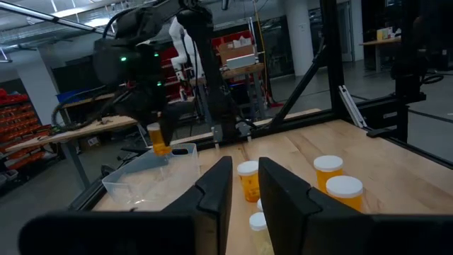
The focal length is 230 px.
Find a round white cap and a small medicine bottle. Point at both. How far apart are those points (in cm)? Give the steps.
Round white cap: at (257, 220), depth ≈ 28.6 cm
Small medicine bottle: at (328, 163), depth ≈ 37.1 cm
Offset across the image ≈ 13.9 cm
Depth offset = 37.1 - 28.6 = 8.5 cm
Total distance = √(offset across the image² + depth offset²) = √(13.9² + 8.5²) = 16.3 cm
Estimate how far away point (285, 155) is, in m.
0.578
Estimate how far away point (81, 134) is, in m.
2.139
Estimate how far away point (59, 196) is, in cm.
274.8
